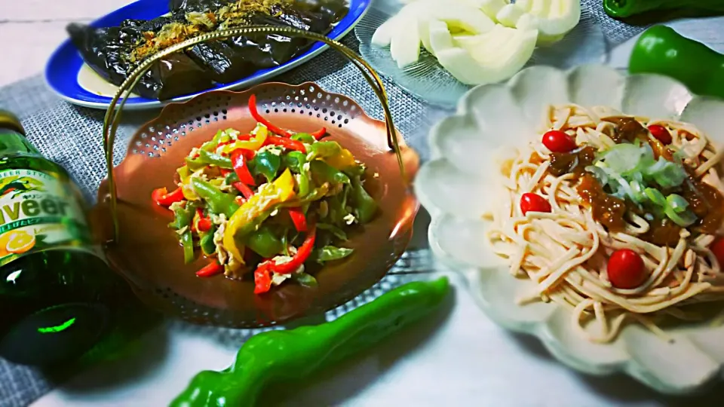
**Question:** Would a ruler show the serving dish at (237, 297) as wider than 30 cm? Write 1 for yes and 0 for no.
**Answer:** 0

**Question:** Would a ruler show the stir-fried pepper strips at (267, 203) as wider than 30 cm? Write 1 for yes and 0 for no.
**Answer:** 0

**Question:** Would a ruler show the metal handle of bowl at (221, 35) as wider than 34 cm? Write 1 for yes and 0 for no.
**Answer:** 0

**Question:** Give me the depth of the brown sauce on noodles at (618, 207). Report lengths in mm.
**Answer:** 485 mm.

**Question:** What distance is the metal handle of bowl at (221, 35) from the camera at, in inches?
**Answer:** 17.9 in.

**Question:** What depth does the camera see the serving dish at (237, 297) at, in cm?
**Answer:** 47.9 cm.

